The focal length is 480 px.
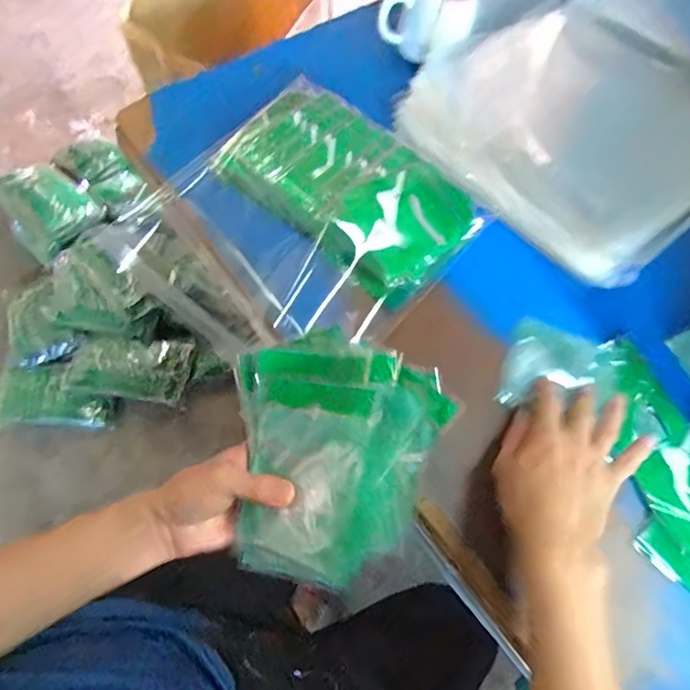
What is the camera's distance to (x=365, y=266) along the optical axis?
0.462 m

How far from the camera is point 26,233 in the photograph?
1263 mm

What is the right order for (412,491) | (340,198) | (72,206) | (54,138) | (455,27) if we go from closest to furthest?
(412,491)
(340,198)
(455,27)
(72,206)
(54,138)

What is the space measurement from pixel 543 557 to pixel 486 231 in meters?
0.333

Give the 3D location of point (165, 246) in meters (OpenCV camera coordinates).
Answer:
(-0.419, -0.230, 1.129)

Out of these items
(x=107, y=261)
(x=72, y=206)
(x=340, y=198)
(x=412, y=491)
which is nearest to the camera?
(x=412, y=491)

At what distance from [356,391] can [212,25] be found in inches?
35.07

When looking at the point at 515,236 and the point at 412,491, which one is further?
the point at 515,236

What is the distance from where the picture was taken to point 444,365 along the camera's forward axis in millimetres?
469

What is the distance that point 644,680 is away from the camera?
378mm

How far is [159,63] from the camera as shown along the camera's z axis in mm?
929

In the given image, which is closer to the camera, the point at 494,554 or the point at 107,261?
the point at 494,554

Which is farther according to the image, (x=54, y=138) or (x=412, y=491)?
(x=54, y=138)

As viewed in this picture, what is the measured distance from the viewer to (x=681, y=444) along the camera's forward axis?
1.498ft

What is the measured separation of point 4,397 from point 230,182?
0.963m

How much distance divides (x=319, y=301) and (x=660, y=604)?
0.386 m

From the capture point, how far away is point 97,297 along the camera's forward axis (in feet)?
3.642

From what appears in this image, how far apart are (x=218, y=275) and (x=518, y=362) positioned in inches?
32.44

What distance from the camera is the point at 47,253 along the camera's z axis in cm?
125.9

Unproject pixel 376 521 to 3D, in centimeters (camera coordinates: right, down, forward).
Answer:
(2.4, 13.6, 37.3)

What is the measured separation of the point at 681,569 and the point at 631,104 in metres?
0.677

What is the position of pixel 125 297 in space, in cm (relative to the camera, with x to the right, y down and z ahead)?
(-49.4, -10.7, 108.6)

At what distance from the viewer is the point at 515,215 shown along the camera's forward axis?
1.786 feet
